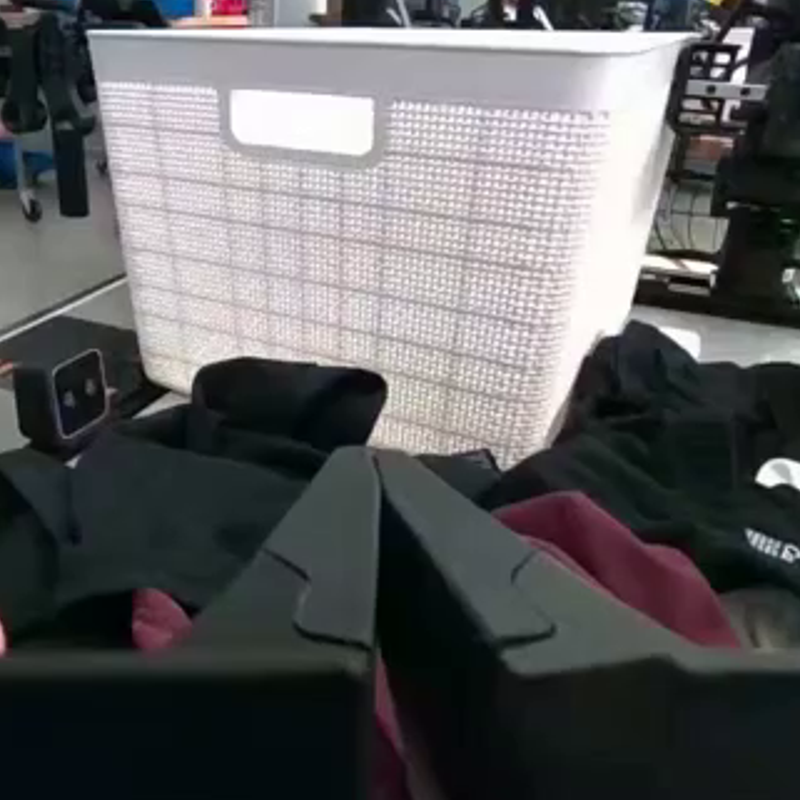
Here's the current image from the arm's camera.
[INFO] TCP to the maroon garment at pixel x=649, y=574 along tool axis: 0.069 meters.
[INFO] required lateral move for the maroon garment at pixel x=649, y=574: Right.
[INFO] the maroon garment at pixel x=649, y=574 vertical alignment error from the tool axis, hand camera: Down by 0.061 meters.
